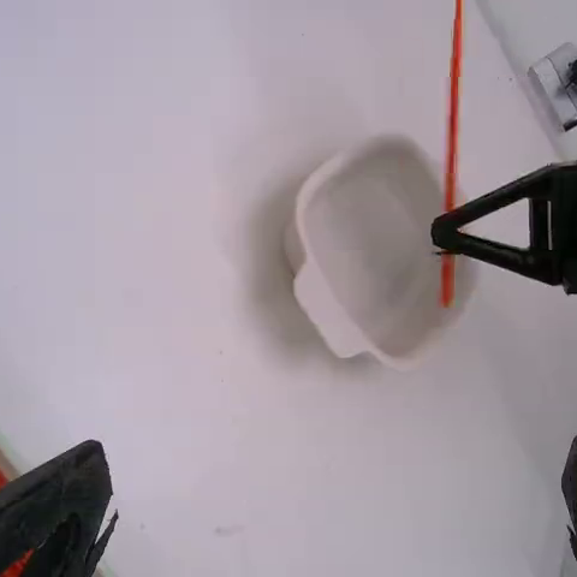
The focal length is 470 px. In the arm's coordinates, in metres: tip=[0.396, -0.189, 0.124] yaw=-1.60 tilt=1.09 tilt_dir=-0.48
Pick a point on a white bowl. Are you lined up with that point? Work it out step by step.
White bowl: pixel (364, 259)
Going straight down, the gripper lands at: (111, 497)
Gap right in the picture ≈ 0.153 m
Gap up in the picture ≈ 0.175 m
Picture right, in the arm's axes = (cos(yaw), sin(yaw)) = (cos(-1.60), sin(-1.60)) = (-0.029, -1.000)
Picture up, in the arm's axes = (-sin(yaw), cos(yaw)) = (1.000, -0.029)
Move = gap right × picture right + gap up × picture up = 0.153 × (-0.029, -1.000) + 0.175 × (1.000, -0.029) = (0.171, -0.158) m
Goal = tip + move = (0.396, -0.189) + (0.171, -0.158) = (0.567, -0.347) m
Length of the move = √(0.171² + (-0.158)²) = 0.233 m
Lined up (within 0.02 m)? 0.233 ≥ 0.02, so no
